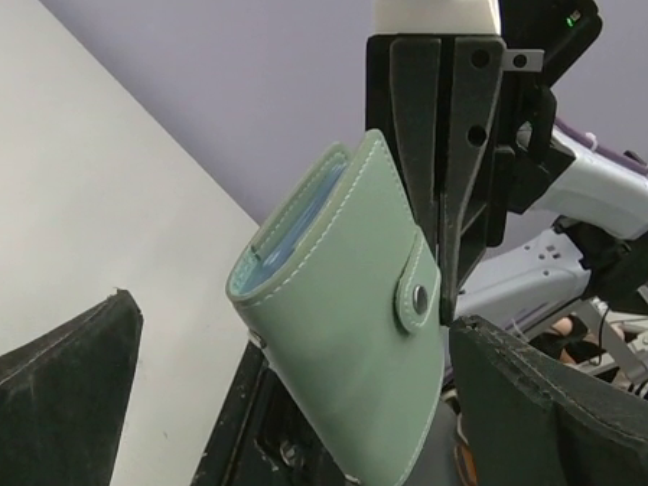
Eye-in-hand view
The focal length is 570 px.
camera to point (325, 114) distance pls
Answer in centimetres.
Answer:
Somewhere near 78.9 cm.
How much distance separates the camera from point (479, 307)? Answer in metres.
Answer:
Somewhere near 0.562 m.
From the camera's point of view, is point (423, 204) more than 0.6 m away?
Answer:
no
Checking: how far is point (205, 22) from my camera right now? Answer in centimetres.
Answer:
Approximately 75.9 cm.
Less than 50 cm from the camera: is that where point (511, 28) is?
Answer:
yes
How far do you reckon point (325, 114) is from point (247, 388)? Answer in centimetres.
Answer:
Just about 40.5 cm.
